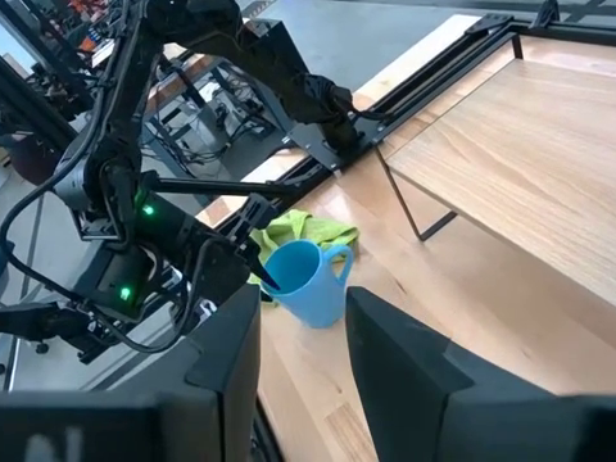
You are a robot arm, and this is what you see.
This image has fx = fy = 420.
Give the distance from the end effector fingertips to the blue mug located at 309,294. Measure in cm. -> 40.5
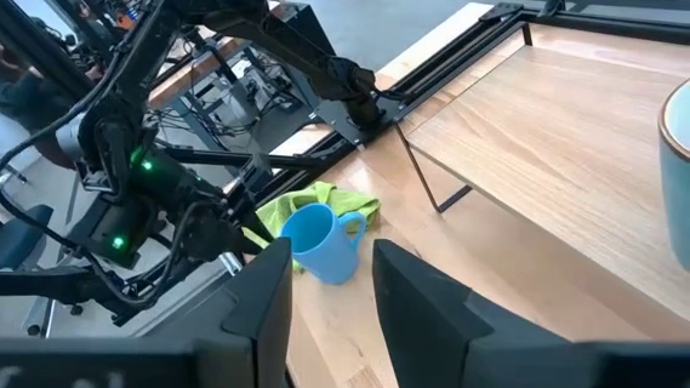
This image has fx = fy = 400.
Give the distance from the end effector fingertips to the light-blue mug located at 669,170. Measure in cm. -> 21.2
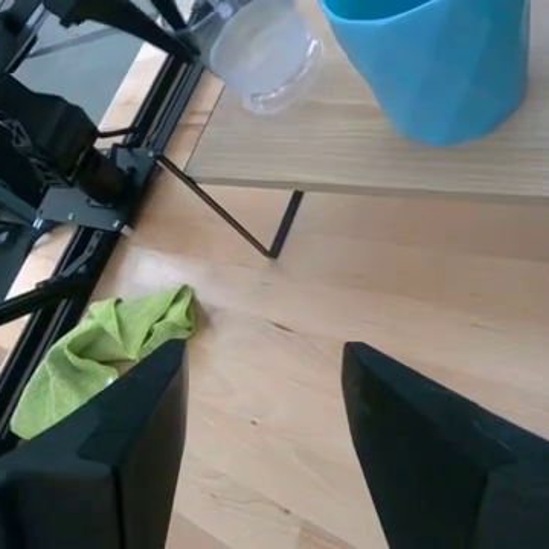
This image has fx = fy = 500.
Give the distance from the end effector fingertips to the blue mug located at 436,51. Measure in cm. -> 17.6
